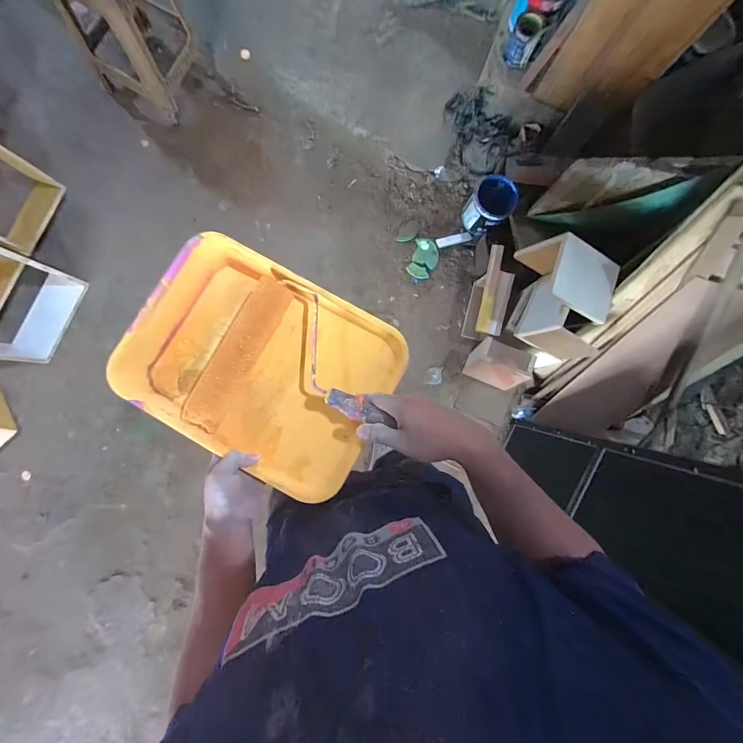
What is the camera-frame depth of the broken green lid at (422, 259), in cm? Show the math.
Edges: (430, 239), (416, 281)
True size parallel to the image plane ≈ 19.9 cm
Size in pixels = √((430 - 416)² + (281 - 239)²) = 44 px
Focal length ≈ 340 px
Distance from the camera = focal length × true size / size in pixels = 340 × 19.9 / 44 = 153.8 cm
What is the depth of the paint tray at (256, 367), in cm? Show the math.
Edges: (130, 325), (360, 454)
True size parallel to the image plane ≈ 41.6 cm
Size in pixels = √((360 - 130)² + (454 - 325)²) = 264 px
Distance from the camera = focal length × true size / size in pixels = 340 × 41.6 / 264 = 53.6 cm
